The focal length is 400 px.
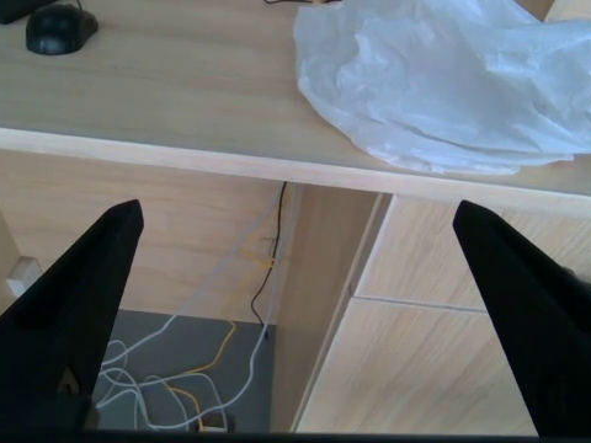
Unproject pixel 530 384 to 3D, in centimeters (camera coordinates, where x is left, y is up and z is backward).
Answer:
(-5.5, -3.9, -9.7)

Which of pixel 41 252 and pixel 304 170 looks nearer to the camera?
pixel 304 170

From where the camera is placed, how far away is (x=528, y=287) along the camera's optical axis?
99 millimetres

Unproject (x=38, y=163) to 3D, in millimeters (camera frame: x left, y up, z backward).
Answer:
(598, 136, -883)

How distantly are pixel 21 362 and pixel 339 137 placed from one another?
0.32 meters

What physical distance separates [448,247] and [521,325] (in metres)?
0.29

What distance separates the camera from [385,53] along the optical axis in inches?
12.50

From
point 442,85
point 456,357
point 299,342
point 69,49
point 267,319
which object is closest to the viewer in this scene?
point 442,85

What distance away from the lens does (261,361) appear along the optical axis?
116.6cm

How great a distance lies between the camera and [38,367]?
0.06m

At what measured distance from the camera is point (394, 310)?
448mm

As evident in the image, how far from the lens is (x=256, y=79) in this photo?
40.7cm

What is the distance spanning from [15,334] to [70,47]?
1.410ft

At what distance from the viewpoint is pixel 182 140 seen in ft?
1.06

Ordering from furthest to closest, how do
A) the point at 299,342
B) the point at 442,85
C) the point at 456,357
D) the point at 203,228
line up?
1. the point at 203,228
2. the point at 299,342
3. the point at 456,357
4. the point at 442,85

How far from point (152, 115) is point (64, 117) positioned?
73mm

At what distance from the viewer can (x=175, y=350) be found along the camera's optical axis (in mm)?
1158

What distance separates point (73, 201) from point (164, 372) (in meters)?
0.54

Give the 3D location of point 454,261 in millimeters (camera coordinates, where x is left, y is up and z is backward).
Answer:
(-151, -38, -392)

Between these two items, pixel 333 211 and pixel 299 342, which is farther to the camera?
pixel 299 342

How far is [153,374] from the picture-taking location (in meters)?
1.11

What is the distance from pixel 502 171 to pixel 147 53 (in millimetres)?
360
